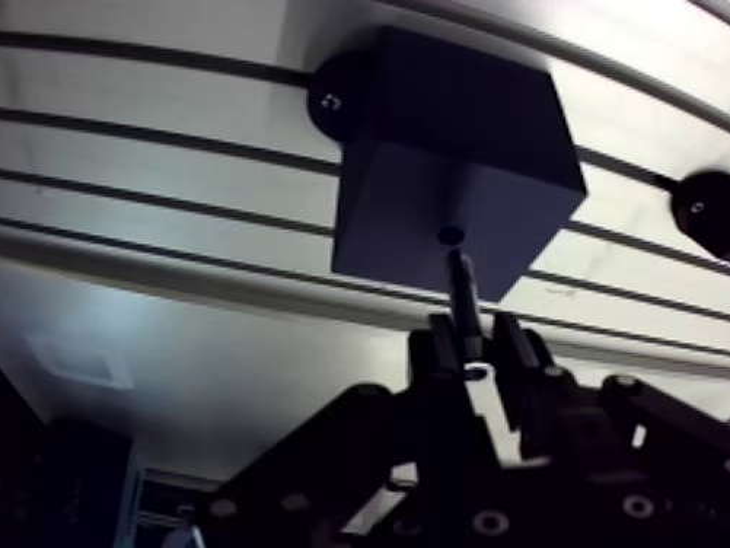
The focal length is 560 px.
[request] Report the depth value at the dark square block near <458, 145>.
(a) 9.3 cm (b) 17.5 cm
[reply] (b)
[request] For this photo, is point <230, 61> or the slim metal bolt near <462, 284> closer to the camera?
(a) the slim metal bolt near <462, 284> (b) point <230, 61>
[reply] (a)
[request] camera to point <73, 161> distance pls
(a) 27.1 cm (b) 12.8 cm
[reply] (a)
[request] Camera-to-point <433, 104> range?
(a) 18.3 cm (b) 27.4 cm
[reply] (a)
